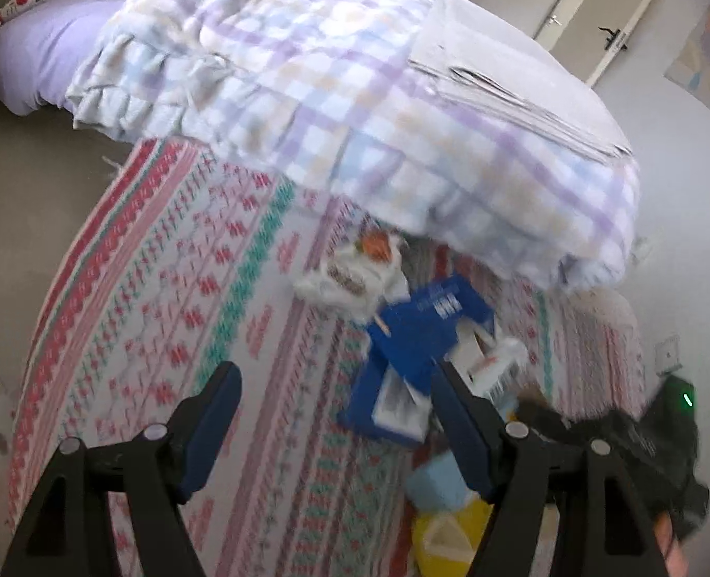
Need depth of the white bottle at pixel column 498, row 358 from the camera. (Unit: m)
0.243

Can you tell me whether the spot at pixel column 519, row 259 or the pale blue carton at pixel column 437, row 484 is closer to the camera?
pale blue carton at pixel column 437, row 484

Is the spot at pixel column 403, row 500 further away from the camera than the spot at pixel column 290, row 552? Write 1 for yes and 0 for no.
1

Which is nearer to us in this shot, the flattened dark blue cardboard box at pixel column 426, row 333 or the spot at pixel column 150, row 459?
spot at pixel column 150, row 459

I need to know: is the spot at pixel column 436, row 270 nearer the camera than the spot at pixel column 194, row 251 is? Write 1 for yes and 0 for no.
0

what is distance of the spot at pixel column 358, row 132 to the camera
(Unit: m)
0.225

